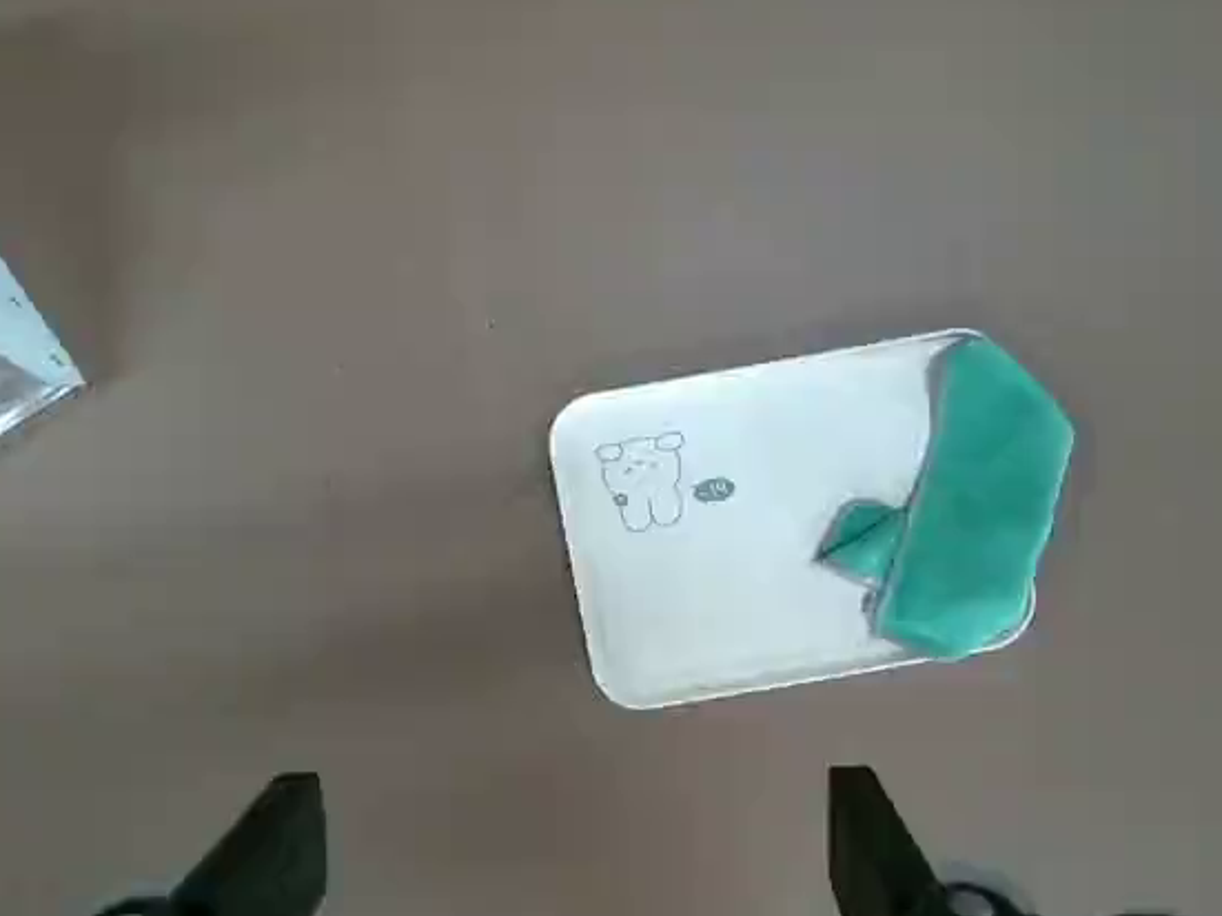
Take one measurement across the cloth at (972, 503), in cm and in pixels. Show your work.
Physical span ~ 19.1 cm
Edges: (889, 638), (1044, 389)
Span in pixels = sqrt((1044 - 889)**2 + (638 - 389)**2) = 293 px
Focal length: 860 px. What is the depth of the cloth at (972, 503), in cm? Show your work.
Depth = focal length * physical span / span in pixels = 860 * 19.1 / 293 = 56.1 cm
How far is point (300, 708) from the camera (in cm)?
60.8
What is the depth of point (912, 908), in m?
0.102
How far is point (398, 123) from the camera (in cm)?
55.5
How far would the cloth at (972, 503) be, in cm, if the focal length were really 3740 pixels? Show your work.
Depth = focal length * physical span / span in pixels = 3740 * 19.1 / 293 = 243.8 cm
